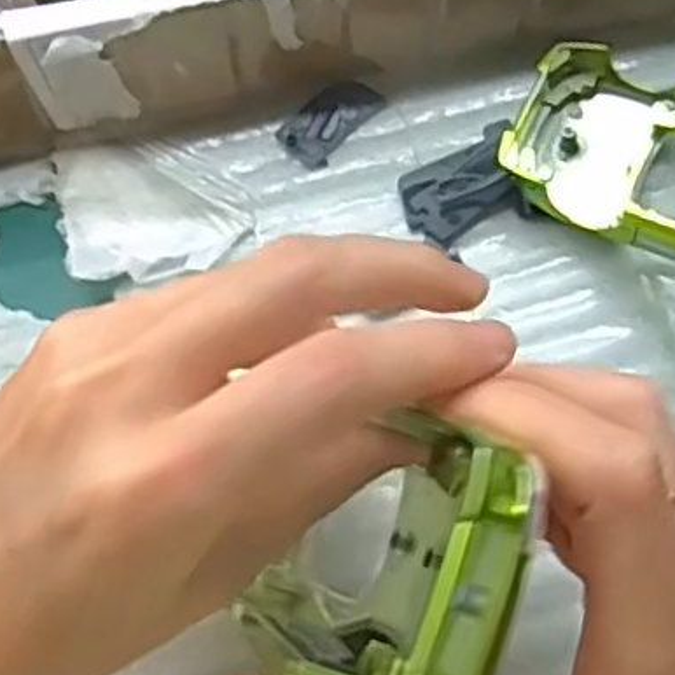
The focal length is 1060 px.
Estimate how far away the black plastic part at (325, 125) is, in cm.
33.3
